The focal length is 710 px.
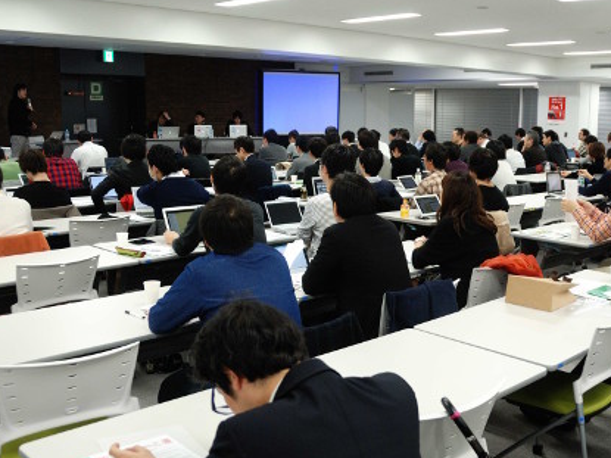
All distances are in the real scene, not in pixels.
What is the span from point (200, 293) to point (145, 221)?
347 centimetres

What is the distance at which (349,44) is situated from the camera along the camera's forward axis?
1222 cm

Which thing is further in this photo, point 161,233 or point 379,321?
point 161,233

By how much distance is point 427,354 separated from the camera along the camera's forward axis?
2886 mm

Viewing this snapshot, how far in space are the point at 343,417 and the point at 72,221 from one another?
4.41m

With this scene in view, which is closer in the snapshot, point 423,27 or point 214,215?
point 214,215

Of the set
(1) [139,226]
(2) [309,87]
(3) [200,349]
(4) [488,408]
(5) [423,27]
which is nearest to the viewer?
(3) [200,349]

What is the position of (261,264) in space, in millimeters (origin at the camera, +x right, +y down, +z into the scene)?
(-186, 150, 3033)

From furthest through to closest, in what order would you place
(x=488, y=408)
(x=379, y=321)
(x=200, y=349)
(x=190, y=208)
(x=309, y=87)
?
(x=309, y=87), (x=190, y=208), (x=379, y=321), (x=488, y=408), (x=200, y=349)

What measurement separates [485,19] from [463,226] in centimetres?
675

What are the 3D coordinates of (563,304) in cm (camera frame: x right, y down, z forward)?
(131, 38, 357)

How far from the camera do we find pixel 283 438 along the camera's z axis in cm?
145

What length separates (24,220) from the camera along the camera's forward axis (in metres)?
4.95

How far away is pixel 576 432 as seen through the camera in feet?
12.7

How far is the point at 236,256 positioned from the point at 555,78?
15650mm

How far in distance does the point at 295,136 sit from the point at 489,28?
3.71 metres

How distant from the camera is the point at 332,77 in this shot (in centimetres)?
1751

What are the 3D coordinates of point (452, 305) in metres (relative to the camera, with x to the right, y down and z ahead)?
(0.77, 0.40, 3.68)

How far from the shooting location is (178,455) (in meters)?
2.07

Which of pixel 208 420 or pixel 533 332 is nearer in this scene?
pixel 208 420

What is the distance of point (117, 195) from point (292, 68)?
1060cm

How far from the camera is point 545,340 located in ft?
10.1

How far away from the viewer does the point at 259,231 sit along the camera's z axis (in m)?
4.43
